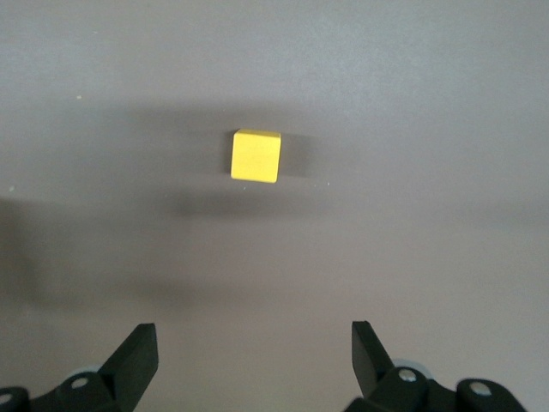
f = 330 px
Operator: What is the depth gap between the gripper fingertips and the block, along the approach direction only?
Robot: 214 millimeters forward.
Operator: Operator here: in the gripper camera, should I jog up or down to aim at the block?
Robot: Up, in its own frame.
